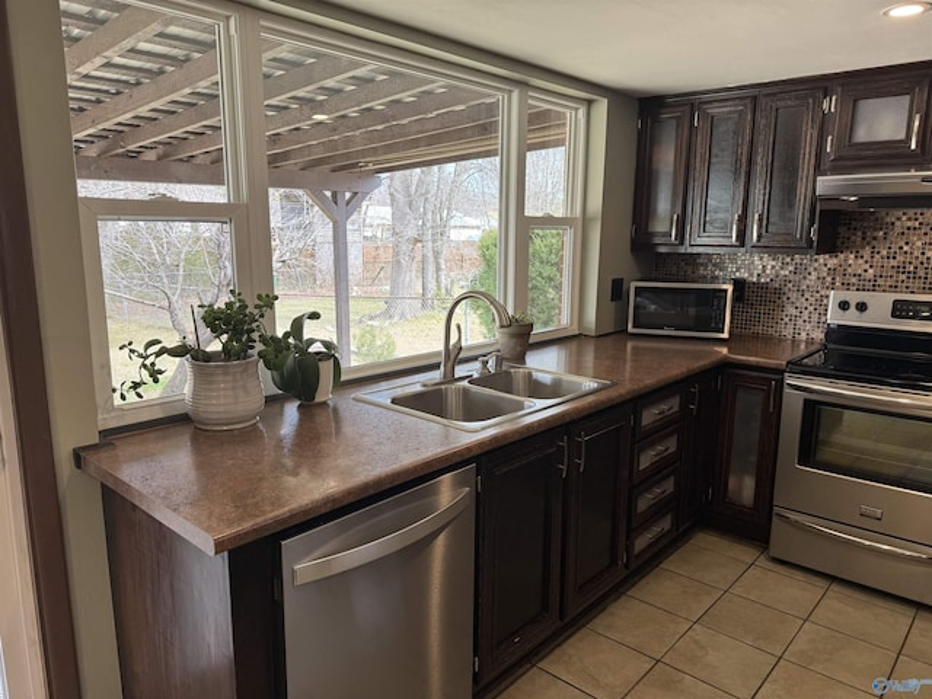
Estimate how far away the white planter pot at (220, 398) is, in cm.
181.5
